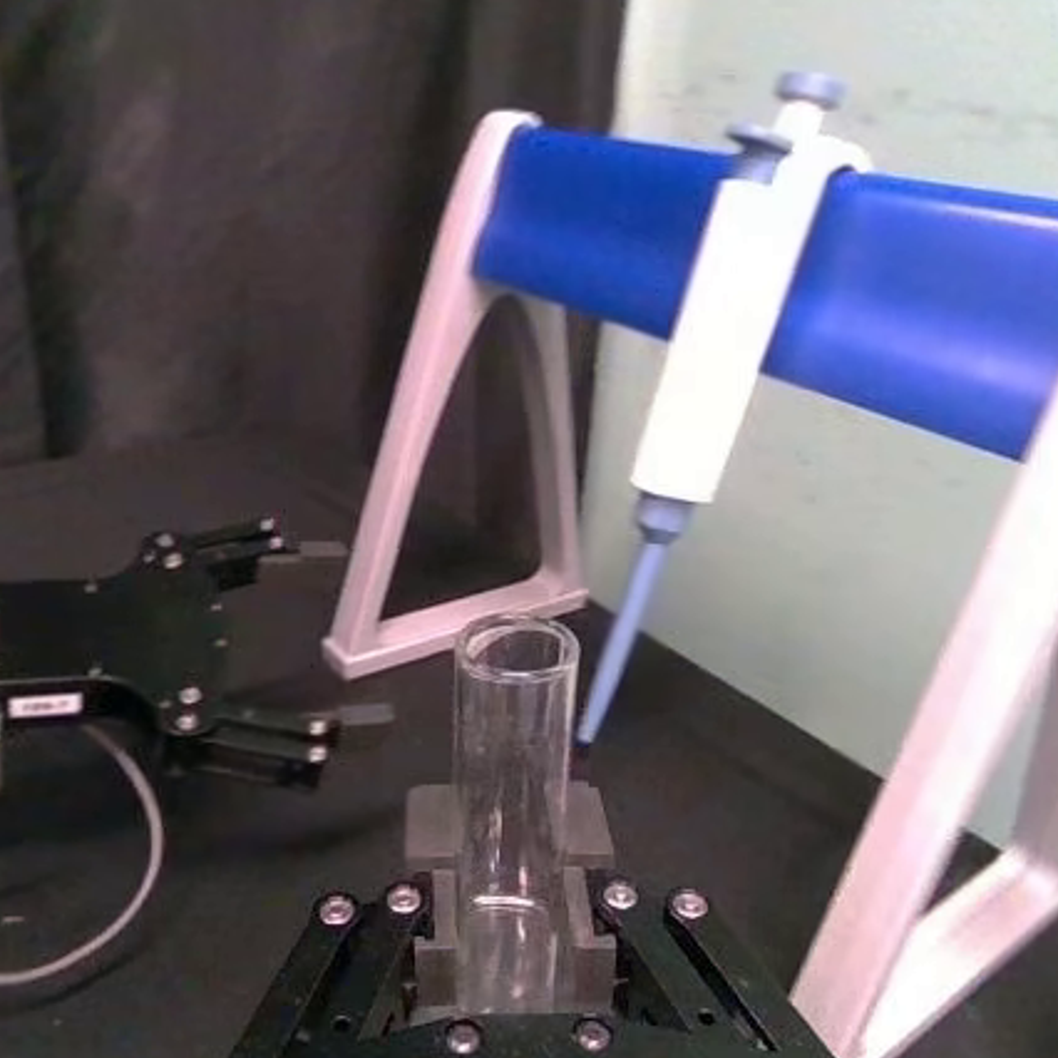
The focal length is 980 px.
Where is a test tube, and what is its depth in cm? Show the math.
Location: (492, 930)
Opposite edges: (460, 814), (565, 814)
Size in the image = 565 − 460 = 105 px
True size ≈ 1.5 cm
Distance = focal length × true size / size in the image = 980 × 1.5 / 105 = 14.0 cm
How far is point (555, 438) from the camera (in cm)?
52.4
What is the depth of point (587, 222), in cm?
39.4
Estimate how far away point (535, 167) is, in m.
0.417
